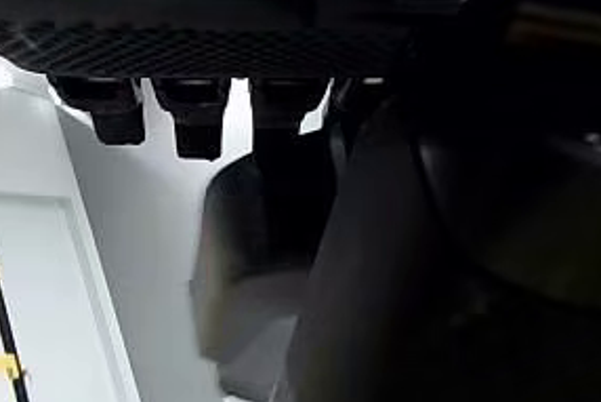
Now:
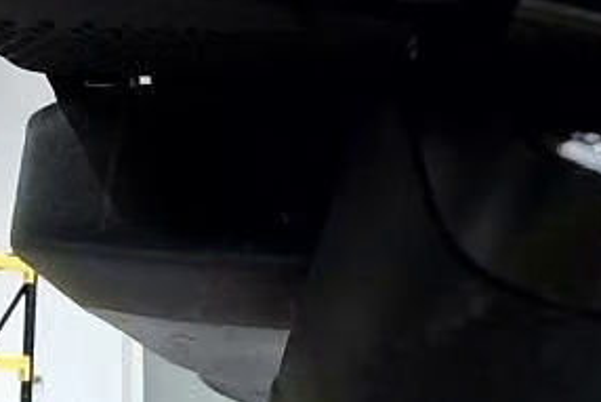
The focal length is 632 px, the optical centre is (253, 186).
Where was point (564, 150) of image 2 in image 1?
on the gripper
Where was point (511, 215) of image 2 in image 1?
on the gripper
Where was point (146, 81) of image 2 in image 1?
on the gripper
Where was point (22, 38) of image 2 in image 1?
on the gripper
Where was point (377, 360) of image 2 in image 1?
on the gripper
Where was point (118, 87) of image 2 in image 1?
on the gripper
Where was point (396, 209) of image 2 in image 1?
on the gripper
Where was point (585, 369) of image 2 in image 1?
on the gripper
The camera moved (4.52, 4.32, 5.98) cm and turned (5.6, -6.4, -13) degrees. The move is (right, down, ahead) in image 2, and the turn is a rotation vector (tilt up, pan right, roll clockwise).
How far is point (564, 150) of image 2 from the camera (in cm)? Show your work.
Match in image 1: it moves with the camera, so can't triangulate
Depth by eye ~ 5.7 cm
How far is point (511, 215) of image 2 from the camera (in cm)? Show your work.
Match in image 1: it moves with the camera, so can't triangulate
Depth by eye ~ 5.8 cm
